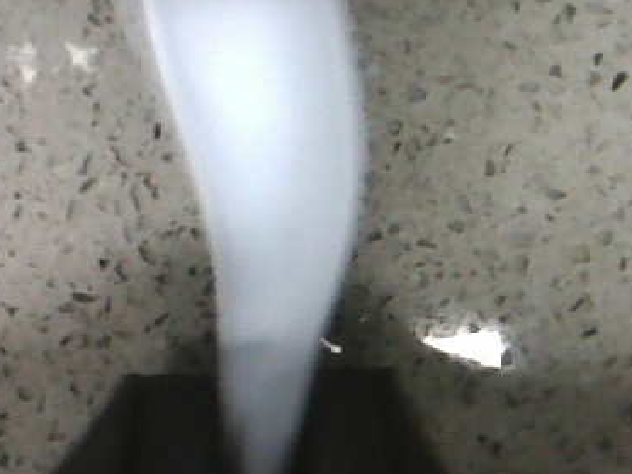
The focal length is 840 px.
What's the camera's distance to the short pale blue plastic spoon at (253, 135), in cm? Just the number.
11.1
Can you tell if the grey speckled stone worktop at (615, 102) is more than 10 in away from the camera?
No.
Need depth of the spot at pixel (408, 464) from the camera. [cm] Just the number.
8.6
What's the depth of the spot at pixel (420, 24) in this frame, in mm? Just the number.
132
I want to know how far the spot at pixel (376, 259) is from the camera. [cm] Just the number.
12.8
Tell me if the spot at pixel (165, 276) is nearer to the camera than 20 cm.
Yes.
